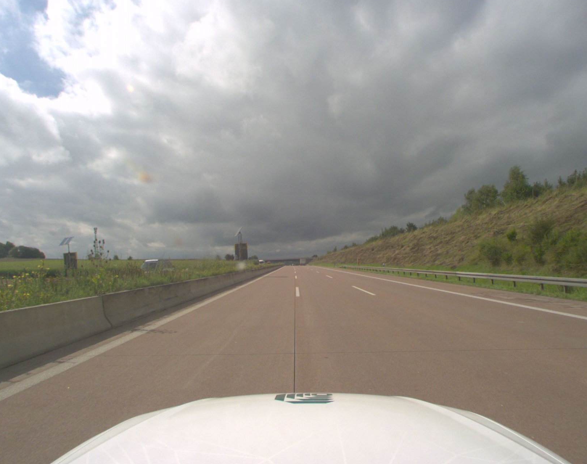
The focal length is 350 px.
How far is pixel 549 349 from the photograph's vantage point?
5.66 meters

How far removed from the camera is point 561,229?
24.6 metres

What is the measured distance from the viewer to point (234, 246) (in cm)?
3985

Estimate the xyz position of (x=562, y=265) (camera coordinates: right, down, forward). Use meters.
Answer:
(15.24, 1.90, 19.66)

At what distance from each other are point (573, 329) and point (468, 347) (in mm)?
3115

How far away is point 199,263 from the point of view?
21.2 meters

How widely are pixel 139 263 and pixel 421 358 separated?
1137cm

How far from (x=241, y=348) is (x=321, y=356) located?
1.53 meters

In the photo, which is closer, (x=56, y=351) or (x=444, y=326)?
(x=56, y=351)

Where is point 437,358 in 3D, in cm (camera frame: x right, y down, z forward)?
(219, 191, 518)

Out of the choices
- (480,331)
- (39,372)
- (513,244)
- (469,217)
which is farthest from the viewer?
(469,217)

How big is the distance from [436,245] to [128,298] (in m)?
43.0

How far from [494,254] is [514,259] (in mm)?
2269

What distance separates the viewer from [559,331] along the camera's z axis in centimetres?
709

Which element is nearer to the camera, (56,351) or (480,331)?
(56,351)

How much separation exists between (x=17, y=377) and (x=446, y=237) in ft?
162

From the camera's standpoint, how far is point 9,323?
5.69m

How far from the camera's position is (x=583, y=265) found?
17.8 meters

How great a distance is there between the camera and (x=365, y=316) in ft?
30.9

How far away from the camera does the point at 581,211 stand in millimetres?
25542

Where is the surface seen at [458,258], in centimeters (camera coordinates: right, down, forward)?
(1643, 267, 3471)

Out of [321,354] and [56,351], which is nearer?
[321,354]

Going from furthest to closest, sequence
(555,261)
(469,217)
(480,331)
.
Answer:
(469,217)
(555,261)
(480,331)
